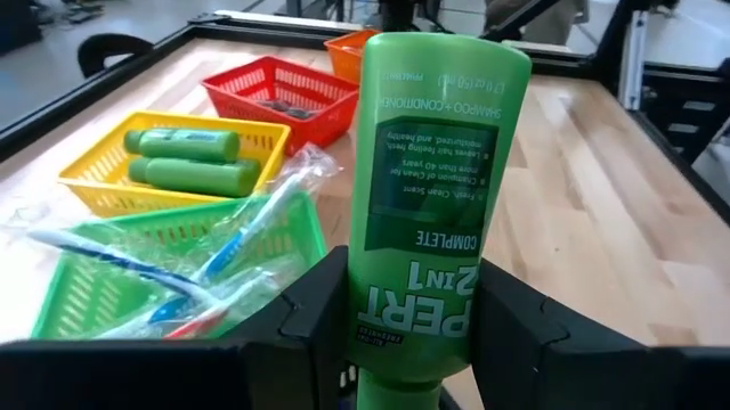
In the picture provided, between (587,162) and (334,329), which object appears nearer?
(334,329)

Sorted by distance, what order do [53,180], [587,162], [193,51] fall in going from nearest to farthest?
1. [53,180]
2. [587,162]
3. [193,51]

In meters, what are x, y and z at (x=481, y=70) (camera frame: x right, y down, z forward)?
(0.022, -0.027, 0.072)

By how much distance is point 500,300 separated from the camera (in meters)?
0.073

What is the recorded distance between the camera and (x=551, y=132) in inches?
20.49

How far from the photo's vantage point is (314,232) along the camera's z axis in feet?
0.804

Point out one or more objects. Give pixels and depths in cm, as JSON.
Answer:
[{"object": "green bottle", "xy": [428, 181], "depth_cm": 7.6}]

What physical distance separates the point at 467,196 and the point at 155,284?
220 millimetres

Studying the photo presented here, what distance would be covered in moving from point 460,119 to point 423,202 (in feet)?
0.060

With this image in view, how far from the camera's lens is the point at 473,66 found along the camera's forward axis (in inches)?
2.82

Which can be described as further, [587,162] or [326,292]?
[587,162]

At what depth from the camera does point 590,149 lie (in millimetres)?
487

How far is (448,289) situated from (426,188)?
23 mm

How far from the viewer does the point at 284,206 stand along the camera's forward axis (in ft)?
0.878

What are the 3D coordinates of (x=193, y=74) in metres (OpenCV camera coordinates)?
(-0.286, -0.222, 0.603)

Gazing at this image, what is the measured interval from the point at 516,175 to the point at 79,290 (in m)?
0.414

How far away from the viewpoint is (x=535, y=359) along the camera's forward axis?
0.198 ft

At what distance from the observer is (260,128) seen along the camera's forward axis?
0.357 metres
